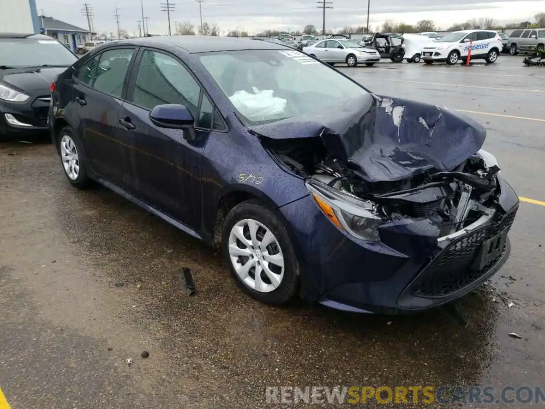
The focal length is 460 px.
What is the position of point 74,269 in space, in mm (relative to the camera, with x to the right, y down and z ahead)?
(-1513, 495, 3502)

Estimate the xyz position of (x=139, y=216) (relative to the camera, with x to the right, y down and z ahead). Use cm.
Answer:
(-130, 12, 449)

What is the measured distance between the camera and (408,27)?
260ft

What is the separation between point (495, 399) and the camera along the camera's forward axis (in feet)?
7.57

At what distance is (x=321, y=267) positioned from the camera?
2578 mm

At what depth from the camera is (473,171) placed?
313 centimetres

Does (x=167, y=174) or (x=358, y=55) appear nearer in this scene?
(x=167, y=174)

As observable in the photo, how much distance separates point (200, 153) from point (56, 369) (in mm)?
1563

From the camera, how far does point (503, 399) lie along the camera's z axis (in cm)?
230

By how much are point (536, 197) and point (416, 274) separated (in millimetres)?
3223

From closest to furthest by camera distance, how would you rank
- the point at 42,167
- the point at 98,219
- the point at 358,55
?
1. the point at 98,219
2. the point at 42,167
3. the point at 358,55

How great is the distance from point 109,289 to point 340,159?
186cm

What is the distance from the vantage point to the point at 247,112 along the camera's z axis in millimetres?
3167

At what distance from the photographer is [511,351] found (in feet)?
8.61

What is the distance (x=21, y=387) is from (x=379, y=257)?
6.46ft

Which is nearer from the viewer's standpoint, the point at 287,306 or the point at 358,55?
the point at 287,306

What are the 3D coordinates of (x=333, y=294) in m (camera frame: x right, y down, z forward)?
(0.35, 0.51, 2.61)

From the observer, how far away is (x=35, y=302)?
3.07 m

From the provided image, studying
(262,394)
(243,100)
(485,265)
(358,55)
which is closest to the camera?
(262,394)

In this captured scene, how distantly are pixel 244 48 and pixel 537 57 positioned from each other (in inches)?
1014

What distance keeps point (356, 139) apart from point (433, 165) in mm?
511

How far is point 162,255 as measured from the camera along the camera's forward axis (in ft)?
12.2

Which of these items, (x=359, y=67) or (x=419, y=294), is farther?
(x=359, y=67)
